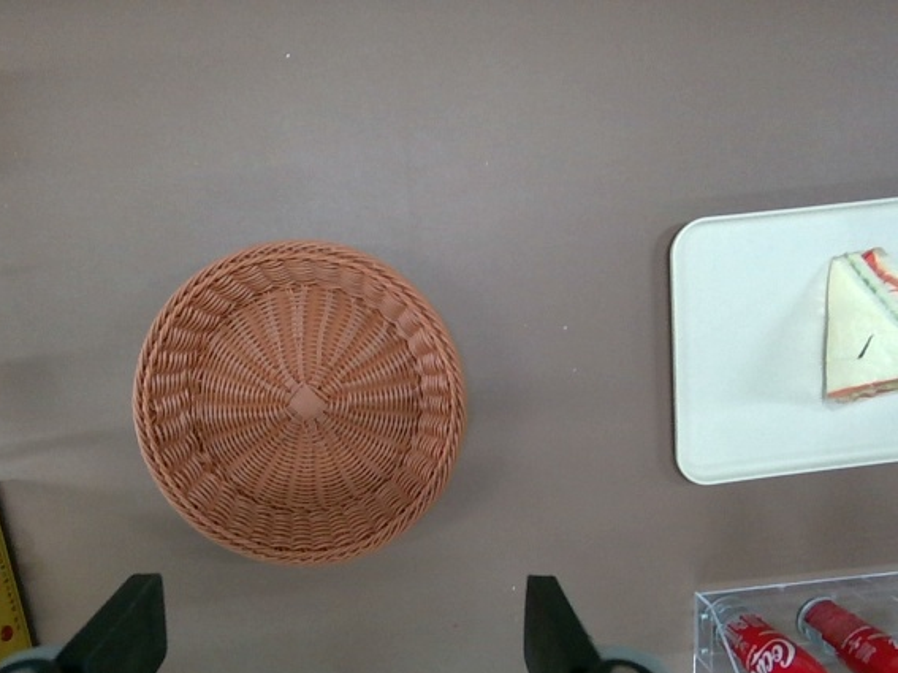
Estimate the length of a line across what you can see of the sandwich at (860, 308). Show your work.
True size ~ 14.0 cm
Edge pixels: (860, 254), (860, 398)
Size in the image = 398 - 254 = 144 px
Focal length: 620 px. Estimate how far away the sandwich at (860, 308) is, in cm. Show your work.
Depth = focal length * true size / size in the image = 620 * 14.0 / 144 = 60.3 cm
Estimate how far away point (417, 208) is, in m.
0.574
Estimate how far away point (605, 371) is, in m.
0.609
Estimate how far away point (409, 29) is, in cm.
54.9
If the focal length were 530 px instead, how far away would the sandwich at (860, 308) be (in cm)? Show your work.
Depth = focal length * true size / size in the image = 530 * 14.0 / 144 = 51.5 cm
